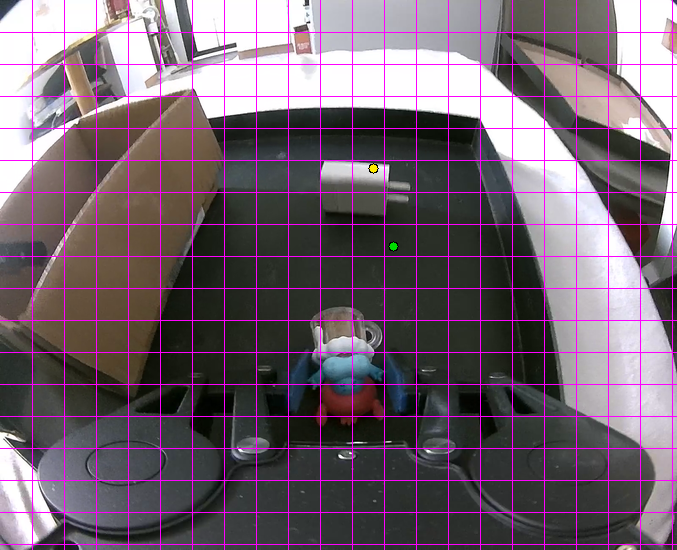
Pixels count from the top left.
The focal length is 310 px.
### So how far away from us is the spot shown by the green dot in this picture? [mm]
204 mm

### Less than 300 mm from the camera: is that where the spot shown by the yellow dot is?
yes

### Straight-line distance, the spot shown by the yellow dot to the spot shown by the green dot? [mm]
53 mm

